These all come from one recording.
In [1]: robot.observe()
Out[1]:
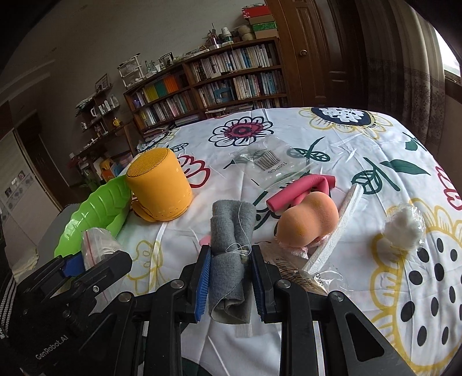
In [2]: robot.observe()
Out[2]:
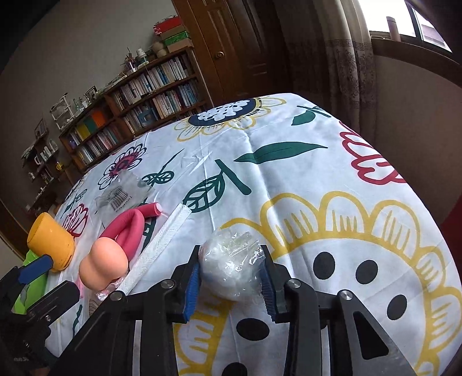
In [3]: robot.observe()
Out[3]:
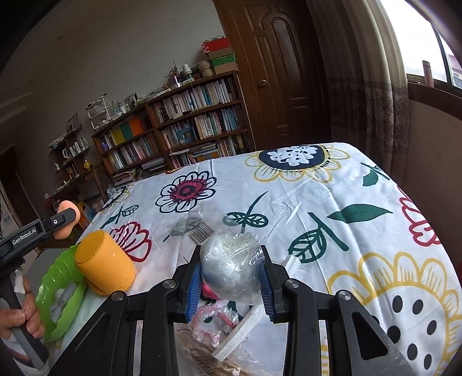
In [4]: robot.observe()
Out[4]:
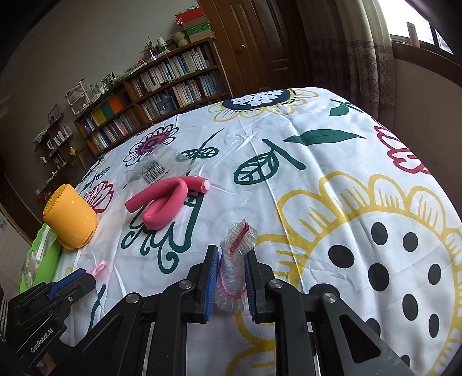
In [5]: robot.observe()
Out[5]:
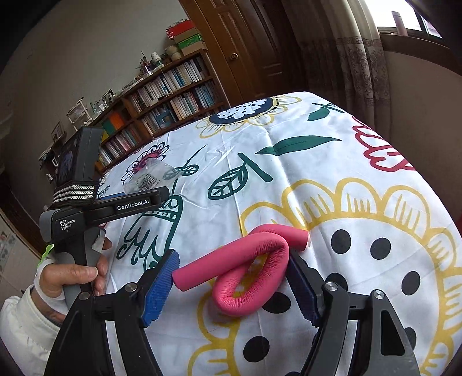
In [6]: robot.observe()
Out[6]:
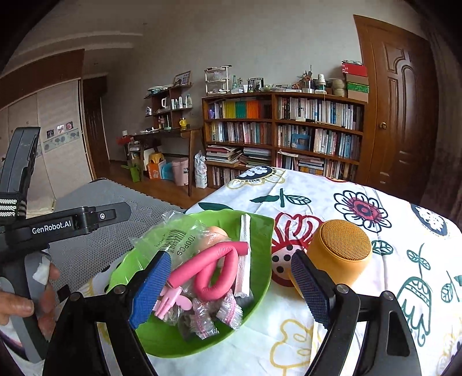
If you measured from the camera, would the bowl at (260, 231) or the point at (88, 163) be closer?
The bowl at (260, 231).
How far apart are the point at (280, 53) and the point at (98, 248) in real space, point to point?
82.0 inches.
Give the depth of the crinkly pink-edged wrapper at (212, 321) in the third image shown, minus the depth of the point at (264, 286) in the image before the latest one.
2.3 inches.
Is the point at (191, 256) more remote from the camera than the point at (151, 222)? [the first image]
Nope.
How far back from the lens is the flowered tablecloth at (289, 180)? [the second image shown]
6.6 inches.
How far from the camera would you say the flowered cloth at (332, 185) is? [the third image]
10.8 inches.
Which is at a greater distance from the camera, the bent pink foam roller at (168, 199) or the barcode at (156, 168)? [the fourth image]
The barcode.
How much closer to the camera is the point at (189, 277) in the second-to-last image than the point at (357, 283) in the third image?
1.6 inches.
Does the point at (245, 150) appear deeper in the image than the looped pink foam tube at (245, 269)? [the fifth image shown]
Yep.
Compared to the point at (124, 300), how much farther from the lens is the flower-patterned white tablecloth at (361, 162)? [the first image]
5.9 inches.
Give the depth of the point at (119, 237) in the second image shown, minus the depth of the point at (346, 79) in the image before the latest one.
-25.8 inches.
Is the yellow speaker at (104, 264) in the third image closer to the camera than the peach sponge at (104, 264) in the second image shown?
Nope.
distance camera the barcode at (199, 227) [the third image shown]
10.2 inches.
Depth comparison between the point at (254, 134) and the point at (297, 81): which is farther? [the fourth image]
The point at (297, 81).
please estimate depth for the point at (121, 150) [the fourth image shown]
16.4 inches.
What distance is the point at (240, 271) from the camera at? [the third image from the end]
4.5 inches.
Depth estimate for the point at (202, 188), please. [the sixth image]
84.3 inches.
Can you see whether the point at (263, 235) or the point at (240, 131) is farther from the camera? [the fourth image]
The point at (240, 131).
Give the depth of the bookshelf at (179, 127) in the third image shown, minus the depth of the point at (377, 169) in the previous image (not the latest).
51.9 inches.
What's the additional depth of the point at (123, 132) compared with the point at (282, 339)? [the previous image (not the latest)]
53.7 inches.
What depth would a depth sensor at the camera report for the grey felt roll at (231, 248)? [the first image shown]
4.2 inches.
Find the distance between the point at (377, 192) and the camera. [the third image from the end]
4.8 inches.
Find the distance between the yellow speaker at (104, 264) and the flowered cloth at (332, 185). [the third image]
14.4 inches.
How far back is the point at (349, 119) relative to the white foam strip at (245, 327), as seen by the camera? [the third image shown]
37.7 inches.
